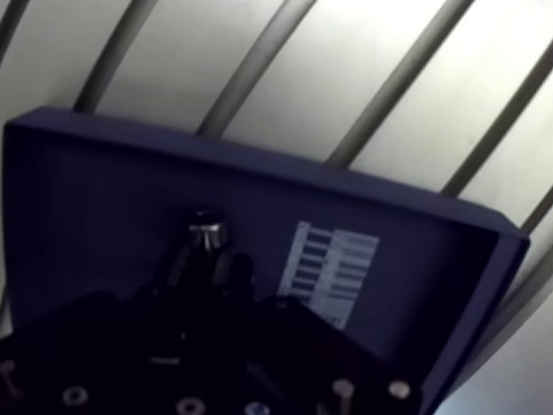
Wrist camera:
Tell me how far into the scene point (278, 248) sits, measured from the camera.
[A] 95 millimetres
[B] 184 millimetres
=> B
what is distance of point (407, 316) to the camera
[A] 62 millimetres
[B] 112 millimetres
[C] 362 millimetres
[D] 201 millimetres
=> D
How far does the camera sit from point (432, 210)?
[A] 314 millimetres
[B] 156 millimetres
[C] 633 millimetres
[D] 1274 millimetres
=> B
Depth to point (222, 230), please.
[A] 360 millimetres
[B] 171 millimetres
=> B
how far away is point (258, 275) from the camera in this shot
[A] 95 millimetres
[B] 189 millimetres
[C] 377 millimetres
[D] 751 millimetres
=> B
For this image, determine the depth of point (352, 128).
[A] 175 millimetres
[B] 299 millimetres
[C] 102 millimetres
=> A
distance point (258, 275) and point (278, 248)
=> 16 millimetres
